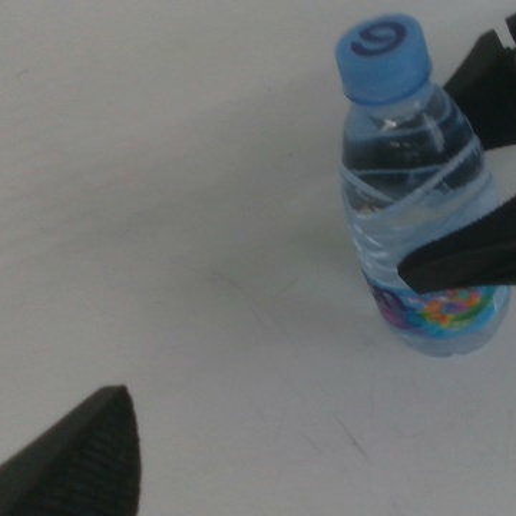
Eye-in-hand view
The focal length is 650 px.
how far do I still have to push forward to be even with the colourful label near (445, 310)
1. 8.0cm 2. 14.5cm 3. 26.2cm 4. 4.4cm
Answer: 2
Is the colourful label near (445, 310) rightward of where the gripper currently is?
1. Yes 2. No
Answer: 1
